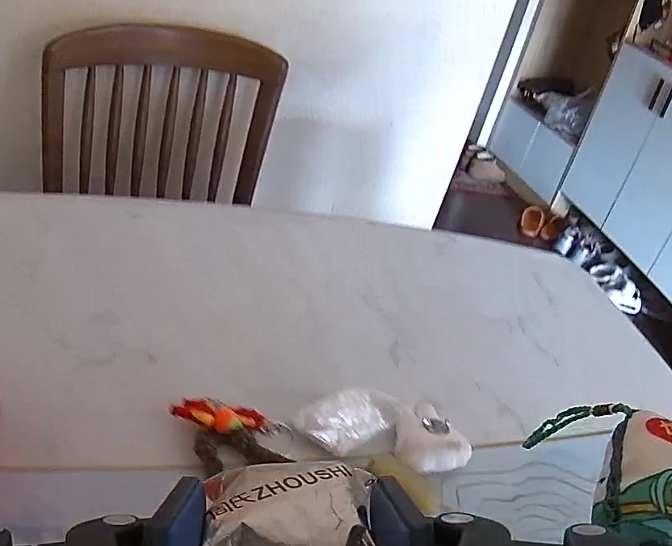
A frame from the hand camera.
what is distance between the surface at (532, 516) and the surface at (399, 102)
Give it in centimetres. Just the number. 111.3
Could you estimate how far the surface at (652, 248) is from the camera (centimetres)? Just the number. 221.1
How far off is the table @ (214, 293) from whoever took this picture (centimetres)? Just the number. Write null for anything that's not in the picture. 46.9
